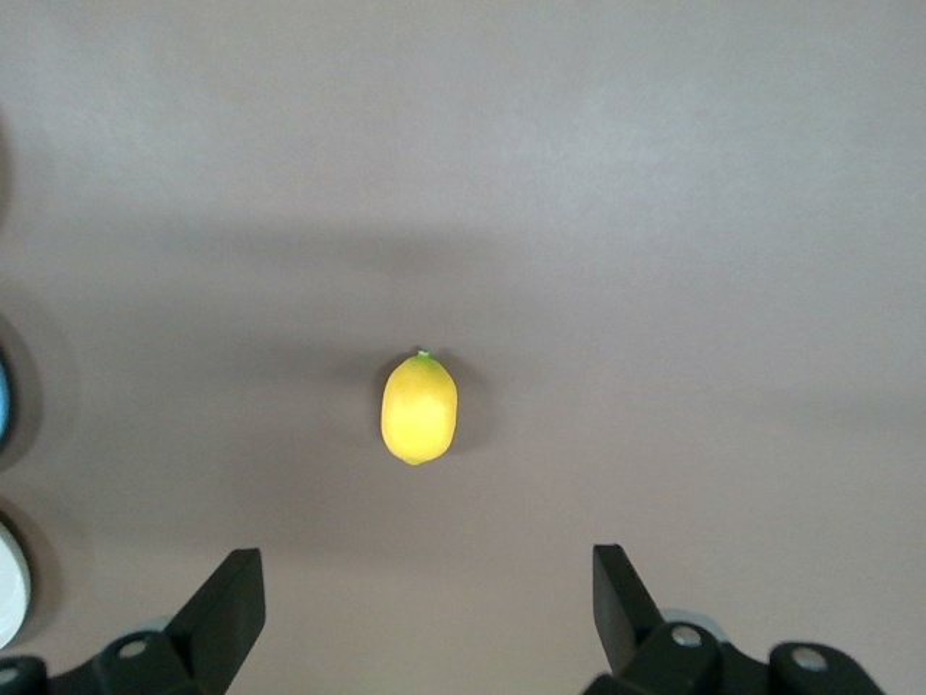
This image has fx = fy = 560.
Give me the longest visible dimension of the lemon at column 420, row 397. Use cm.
Best guess, 9.0 cm.

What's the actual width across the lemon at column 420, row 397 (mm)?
57 mm

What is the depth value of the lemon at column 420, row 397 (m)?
Its depth is about 0.423 m.

